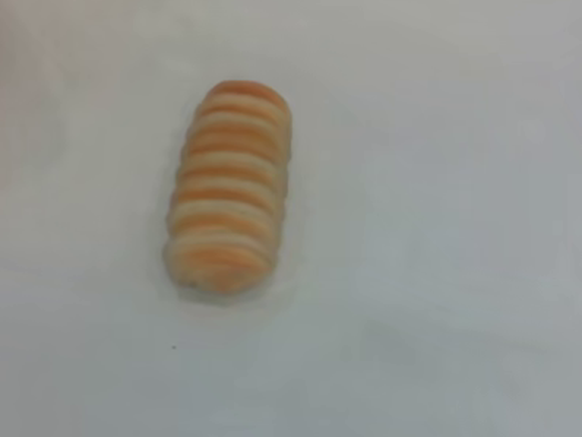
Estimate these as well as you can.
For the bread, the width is six centimetres.
